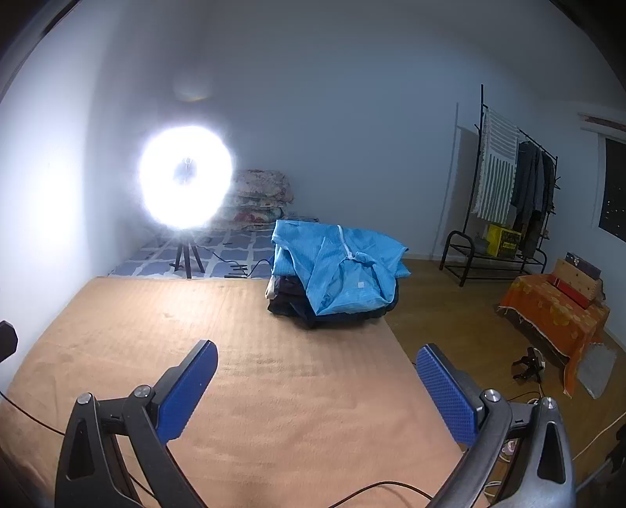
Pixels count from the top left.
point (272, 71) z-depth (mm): 1354
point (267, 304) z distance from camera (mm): 617
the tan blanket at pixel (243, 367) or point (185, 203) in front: tan blanket at pixel (243, 367)
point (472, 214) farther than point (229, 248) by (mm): 906
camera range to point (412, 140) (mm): 1745
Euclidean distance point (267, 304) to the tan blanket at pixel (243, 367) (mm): 222
